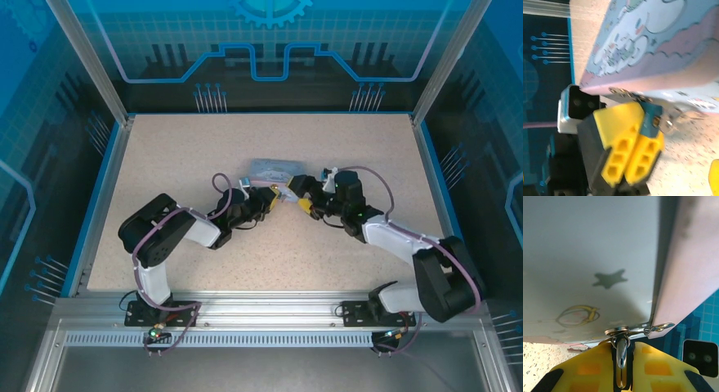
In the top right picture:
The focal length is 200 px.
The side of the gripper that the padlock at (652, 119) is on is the right.
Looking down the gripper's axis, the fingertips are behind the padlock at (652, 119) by 5.2 cm.
